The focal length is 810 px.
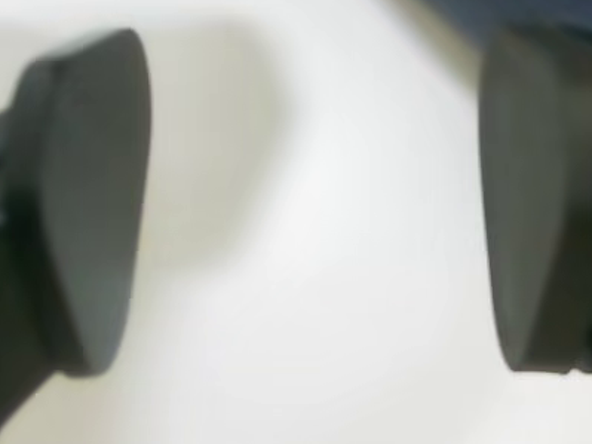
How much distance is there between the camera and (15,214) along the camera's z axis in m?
0.083

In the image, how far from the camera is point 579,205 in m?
0.080

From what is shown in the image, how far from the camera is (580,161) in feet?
0.258

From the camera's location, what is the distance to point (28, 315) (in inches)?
3.65

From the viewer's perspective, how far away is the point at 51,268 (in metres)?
0.086

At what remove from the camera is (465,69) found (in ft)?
0.553
